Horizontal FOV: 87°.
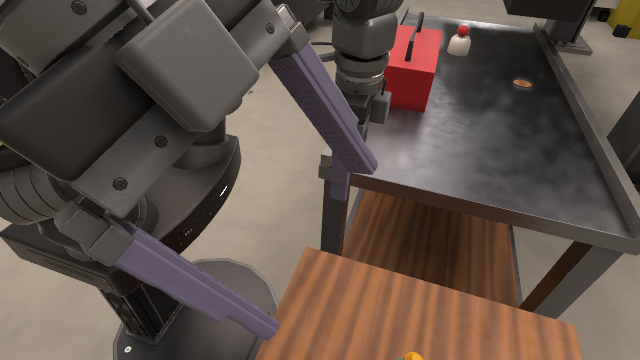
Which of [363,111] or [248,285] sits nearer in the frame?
[363,111]

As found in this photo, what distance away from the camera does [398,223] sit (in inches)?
58.08

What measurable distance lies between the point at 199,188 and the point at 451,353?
0.651 meters

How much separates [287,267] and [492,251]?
955mm

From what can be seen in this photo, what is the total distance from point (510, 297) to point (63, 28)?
143.9cm

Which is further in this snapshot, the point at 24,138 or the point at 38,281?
the point at 38,281

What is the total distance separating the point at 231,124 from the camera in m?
2.735

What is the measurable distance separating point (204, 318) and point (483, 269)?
108.2 centimetres

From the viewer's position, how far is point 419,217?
150.7 cm

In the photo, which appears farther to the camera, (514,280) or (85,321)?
(85,321)

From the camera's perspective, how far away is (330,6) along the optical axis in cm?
461.4

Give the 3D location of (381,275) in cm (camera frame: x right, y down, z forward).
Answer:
(15.7, 24.3, 85.6)

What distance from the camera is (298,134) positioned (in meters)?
2.659

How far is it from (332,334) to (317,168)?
1662 millimetres

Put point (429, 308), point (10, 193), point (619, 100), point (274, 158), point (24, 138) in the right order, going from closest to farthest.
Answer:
point (24, 138), point (10, 193), point (429, 308), point (274, 158), point (619, 100)

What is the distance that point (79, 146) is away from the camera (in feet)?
0.360

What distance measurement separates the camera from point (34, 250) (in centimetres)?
62.3

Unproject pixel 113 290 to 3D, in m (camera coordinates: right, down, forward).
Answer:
(-0.381, 0.204, 0.620)

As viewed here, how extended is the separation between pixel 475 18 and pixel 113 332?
19.809 feet

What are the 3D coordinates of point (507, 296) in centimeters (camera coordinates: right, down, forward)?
(68.3, 42.4, 122.5)

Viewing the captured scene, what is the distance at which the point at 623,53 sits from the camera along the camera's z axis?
4334mm

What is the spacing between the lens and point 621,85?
3580 mm

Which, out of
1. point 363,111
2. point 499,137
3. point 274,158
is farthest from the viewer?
point 274,158
